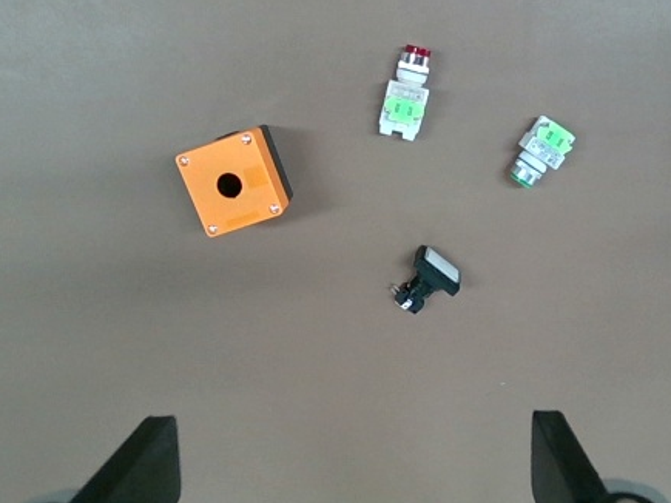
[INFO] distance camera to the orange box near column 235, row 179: 0.53 m
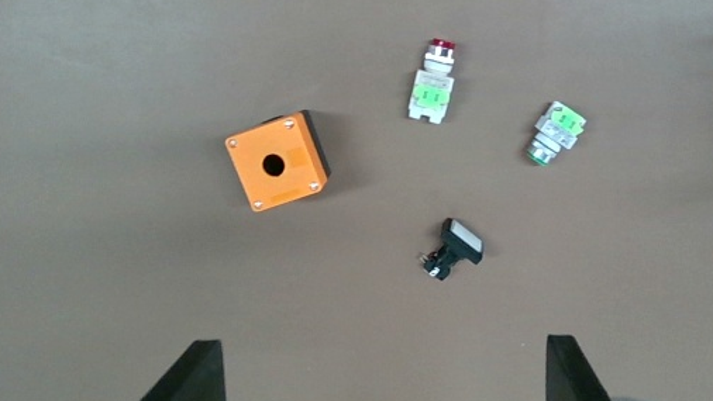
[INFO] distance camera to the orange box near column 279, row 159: 0.53 m
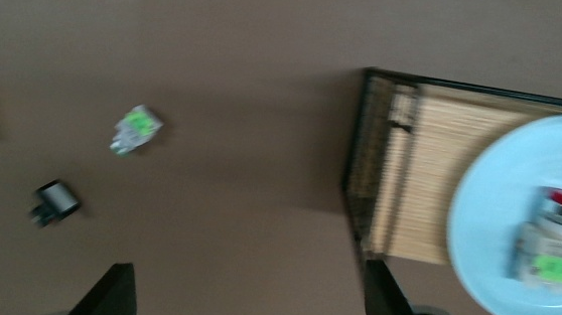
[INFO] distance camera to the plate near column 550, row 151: 0.31 m
